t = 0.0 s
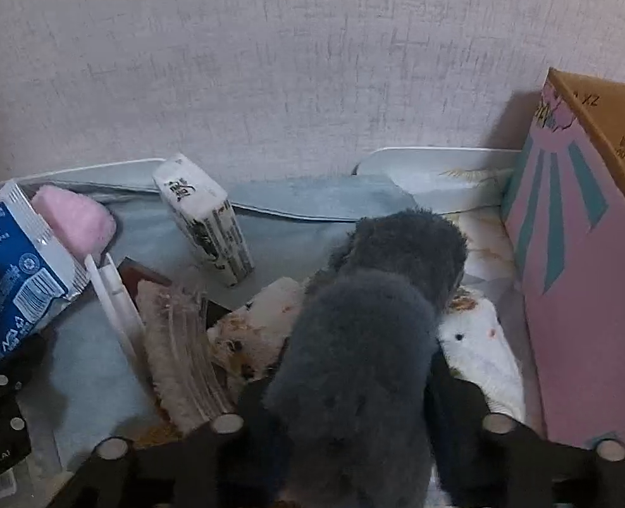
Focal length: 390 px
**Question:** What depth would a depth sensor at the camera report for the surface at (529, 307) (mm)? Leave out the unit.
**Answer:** 180

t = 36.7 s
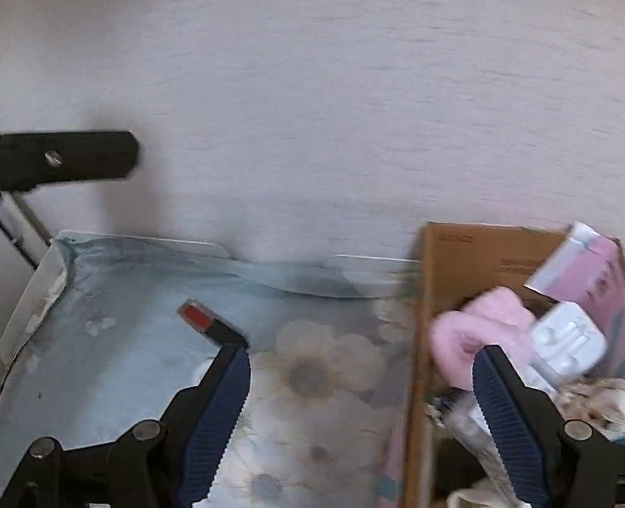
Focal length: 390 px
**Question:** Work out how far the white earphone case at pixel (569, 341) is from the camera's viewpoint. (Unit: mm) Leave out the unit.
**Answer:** 257

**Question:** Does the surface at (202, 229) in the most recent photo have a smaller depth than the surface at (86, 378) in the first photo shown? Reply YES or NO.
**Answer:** NO

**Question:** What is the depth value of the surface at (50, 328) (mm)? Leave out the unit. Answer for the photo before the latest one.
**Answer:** 206

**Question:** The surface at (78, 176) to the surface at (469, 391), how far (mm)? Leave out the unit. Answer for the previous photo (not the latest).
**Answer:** 259

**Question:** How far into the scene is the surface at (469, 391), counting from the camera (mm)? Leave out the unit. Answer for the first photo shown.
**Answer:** 86

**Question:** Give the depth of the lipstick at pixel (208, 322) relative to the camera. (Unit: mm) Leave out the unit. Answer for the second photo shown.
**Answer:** 360

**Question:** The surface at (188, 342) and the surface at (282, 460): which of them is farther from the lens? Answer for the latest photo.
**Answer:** surface at (188, 342)

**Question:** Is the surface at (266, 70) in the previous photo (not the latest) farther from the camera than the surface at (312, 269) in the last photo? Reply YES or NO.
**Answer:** NO

